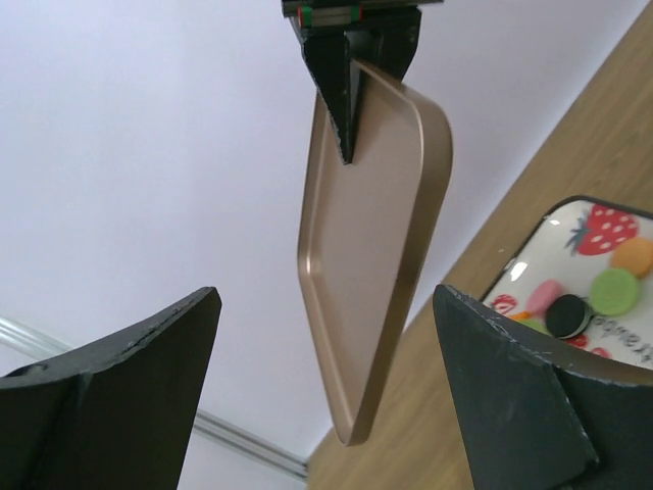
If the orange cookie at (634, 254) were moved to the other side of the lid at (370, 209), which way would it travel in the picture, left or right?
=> left
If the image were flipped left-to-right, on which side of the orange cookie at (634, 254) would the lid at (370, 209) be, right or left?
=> right
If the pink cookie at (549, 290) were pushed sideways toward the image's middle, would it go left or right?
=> left
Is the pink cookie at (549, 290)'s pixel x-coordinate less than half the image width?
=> no
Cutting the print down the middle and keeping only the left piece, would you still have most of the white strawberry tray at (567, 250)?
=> no
